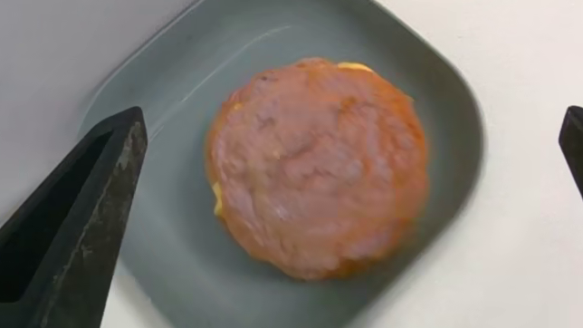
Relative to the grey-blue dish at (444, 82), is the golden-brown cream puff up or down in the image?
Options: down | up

down

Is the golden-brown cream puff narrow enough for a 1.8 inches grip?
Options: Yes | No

No

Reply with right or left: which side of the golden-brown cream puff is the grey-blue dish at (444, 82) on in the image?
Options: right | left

right

